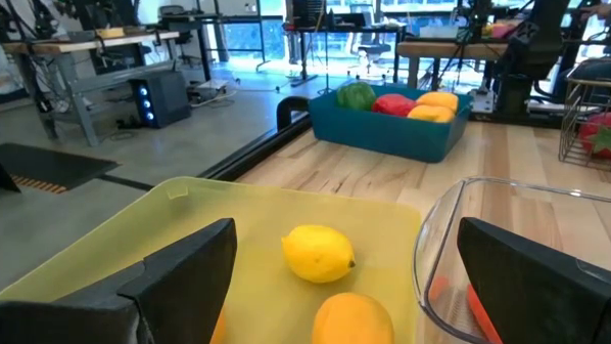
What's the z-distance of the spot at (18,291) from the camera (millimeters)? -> 222mm.
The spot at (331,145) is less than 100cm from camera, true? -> Yes.
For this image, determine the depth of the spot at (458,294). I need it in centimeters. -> 27.6cm.
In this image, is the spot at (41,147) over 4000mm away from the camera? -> No.
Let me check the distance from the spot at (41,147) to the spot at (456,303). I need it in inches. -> 145.8in.
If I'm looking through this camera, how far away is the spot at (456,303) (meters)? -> 0.267m.
